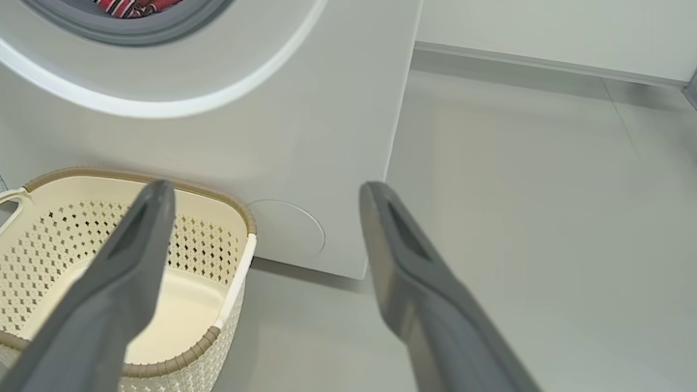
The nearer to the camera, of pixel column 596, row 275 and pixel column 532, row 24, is pixel column 596, row 275.
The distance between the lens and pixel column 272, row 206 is 518 millimeters.
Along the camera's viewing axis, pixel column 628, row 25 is 923 millimeters out.
